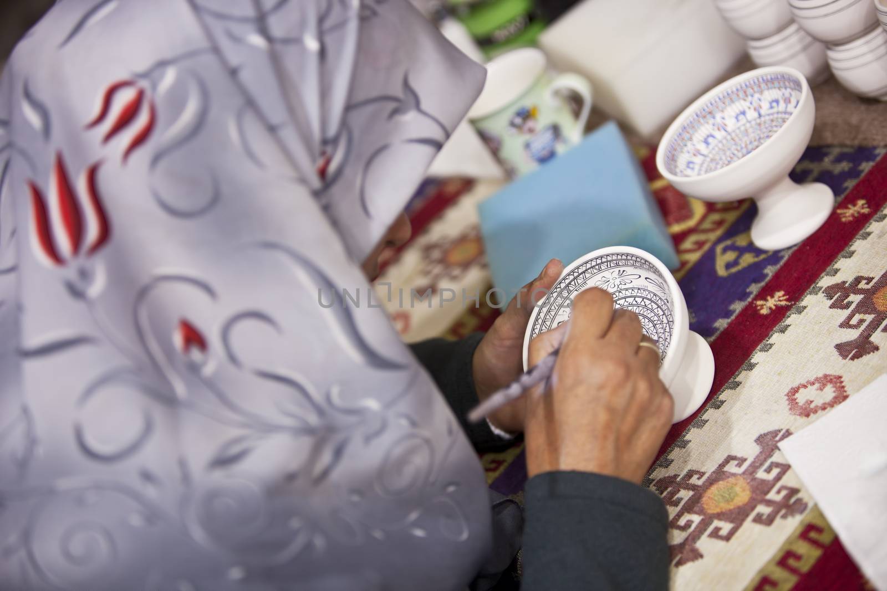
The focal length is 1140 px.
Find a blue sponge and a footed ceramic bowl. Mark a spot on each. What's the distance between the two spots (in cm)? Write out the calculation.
Blue sponge: pixel (573, 212), depth ≈ 90.1 cm
Footed ceramic bowl: pixel (650, 307), depth ≈ 72.6 cm
Gap across the image ≈ 7.9 cm
Depth gap = 90.1 - 72.6 = 17.5 cm
Total distance = √(gap across the image² + depth gap²) = √(7.9² + 17.5²) = 19.2 cm
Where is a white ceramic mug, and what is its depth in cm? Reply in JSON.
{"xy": [529, 111], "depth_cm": 97.5}
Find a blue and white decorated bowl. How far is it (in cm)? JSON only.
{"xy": [740, 134], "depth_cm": 78.4}
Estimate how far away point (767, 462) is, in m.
0.660
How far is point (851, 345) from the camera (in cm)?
68.0
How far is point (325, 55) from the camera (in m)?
0.639
